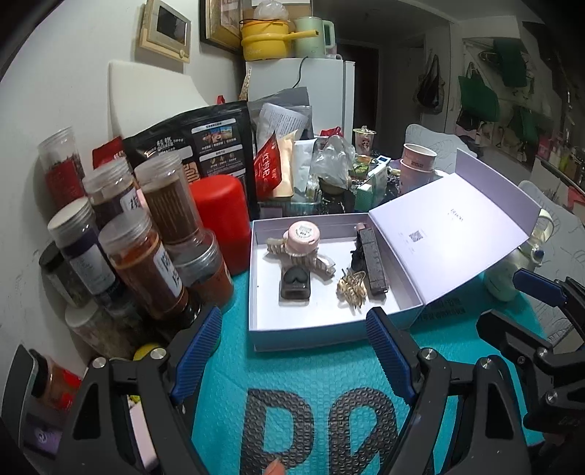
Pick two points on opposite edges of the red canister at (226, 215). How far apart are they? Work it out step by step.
Actual size ≈ 17.0 cm
Endpoints: (212, 175), (246, 270)
Size in the image = √((246 − 212)² + (270 − 175)²) = 101 px
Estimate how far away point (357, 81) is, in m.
2.830
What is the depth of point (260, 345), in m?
0.261
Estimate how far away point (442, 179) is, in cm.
36.8
